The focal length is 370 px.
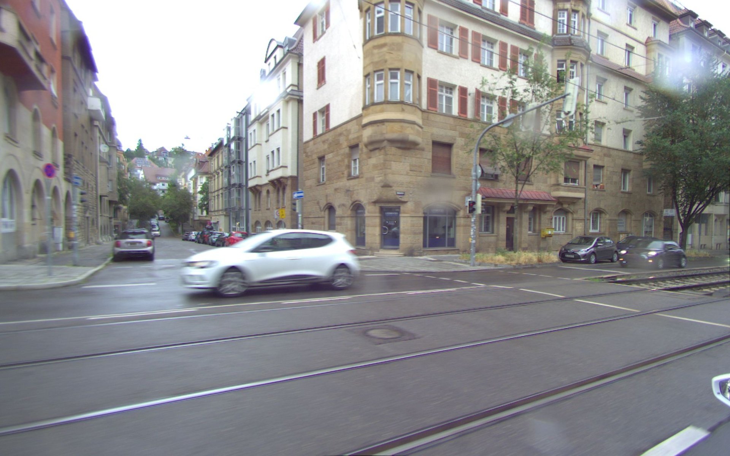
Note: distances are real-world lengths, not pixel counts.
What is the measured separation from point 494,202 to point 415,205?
6228mm

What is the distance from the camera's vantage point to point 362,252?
9.54 metres

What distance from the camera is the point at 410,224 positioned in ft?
64.9

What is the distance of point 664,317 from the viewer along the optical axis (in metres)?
6.47

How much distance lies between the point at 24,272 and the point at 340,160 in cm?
1613

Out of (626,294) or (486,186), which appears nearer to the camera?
(626,294)

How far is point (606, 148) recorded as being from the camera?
2942cm

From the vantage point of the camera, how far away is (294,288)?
884 centimetres

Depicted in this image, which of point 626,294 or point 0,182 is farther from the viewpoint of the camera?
point 0,182

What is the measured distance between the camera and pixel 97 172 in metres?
42.2

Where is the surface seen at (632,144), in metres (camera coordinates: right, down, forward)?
(22.33, -6.99, 31.54)

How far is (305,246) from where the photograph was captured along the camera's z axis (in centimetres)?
881

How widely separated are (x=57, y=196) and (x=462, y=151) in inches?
977

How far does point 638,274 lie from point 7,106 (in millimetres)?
25255

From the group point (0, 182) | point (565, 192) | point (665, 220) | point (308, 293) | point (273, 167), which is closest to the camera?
point (308, 293)

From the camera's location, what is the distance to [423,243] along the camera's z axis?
2095 centimetres

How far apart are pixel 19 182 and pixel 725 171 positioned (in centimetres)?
3887

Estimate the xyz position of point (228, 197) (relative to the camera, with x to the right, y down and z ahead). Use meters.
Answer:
(-19.77, -4.59, 53.14)

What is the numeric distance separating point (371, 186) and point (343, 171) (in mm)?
3390

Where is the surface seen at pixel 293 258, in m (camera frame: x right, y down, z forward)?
(-1.72, 0.61, 8.60)

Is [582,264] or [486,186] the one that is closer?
[582,264]

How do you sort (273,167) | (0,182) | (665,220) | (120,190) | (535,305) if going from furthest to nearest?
(120,190), (665,220), (273,167), (0,182), (535,305)

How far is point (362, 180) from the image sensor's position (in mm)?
20586
